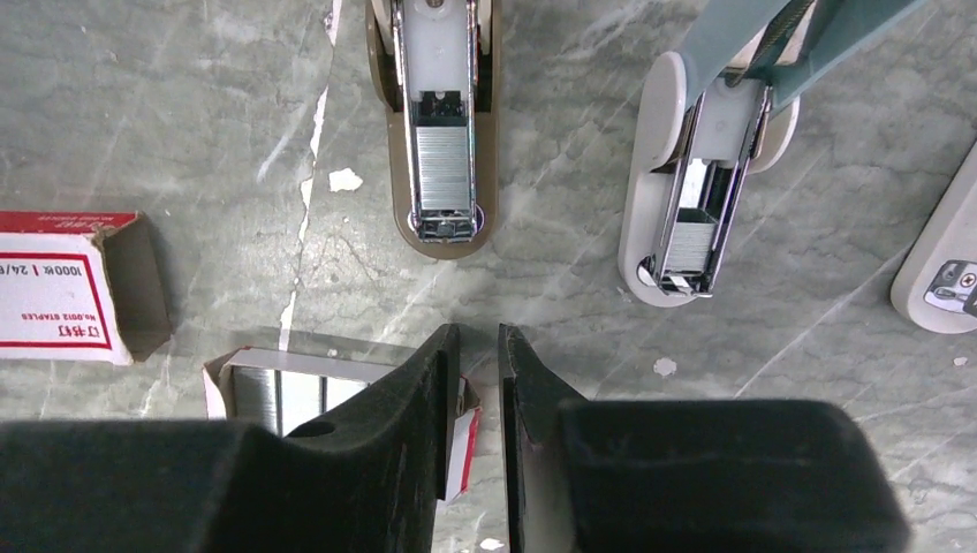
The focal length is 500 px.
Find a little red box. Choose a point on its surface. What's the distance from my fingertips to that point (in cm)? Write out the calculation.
Where the fingertips would meet: at (478, 337), depth ~ 14.9 cm
Little red box: at (83, 305), depth ~ 12.8 cm
Forward = object depth - fingertip depth = 12.8 - 14.9 = -2.1 cm
Right of the fingertips ~ -10.1 cm
Down from the fingertips ~ -1.0 cm
Distance = sqrt(forward**2 + right**2 + down**2) = sqrt((-2.1)**2 + (-10.1)**2 + (-1.0)**2) = 10.4 cm
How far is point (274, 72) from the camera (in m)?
0.123
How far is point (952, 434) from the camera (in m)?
0.174
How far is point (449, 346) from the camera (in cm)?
13.3
